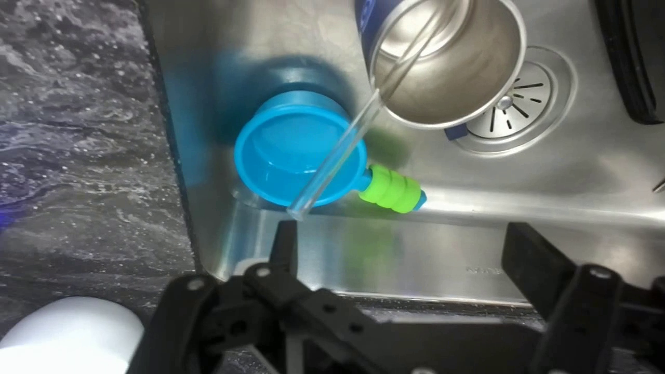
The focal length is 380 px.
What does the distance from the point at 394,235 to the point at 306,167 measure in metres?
0.119

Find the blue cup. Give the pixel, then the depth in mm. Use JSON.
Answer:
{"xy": [291, 150], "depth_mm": 382}

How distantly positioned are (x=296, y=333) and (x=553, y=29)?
326mm

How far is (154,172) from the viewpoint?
223mm

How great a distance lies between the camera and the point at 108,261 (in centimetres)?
28.5

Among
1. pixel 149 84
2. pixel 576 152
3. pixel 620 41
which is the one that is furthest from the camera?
pixel 576 152

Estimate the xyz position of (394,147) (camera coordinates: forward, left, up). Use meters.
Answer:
(0.395, -0.064, 0.043)

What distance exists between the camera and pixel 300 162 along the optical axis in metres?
0.392

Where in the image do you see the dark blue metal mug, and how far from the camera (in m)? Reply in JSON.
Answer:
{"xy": [462, 94], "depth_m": 0.261}

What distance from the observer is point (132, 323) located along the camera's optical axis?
0.324 metres

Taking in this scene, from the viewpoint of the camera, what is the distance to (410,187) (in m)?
0.368

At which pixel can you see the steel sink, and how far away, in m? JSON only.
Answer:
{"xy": [519, 205], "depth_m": 0.439}

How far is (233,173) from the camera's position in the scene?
37.9 cm

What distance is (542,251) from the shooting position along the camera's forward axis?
13.3 cm

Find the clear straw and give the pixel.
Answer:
(333, 161)

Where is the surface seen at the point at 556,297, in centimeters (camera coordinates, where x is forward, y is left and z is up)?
(12.5, -7.4, -3.6)

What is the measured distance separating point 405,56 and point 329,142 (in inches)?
4.81

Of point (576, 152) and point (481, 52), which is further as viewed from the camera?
point (576, 152)

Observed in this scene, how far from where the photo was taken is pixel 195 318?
0.305ft

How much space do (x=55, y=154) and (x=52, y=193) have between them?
0.035 meters

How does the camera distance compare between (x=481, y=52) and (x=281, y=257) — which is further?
(x=481, y=52)
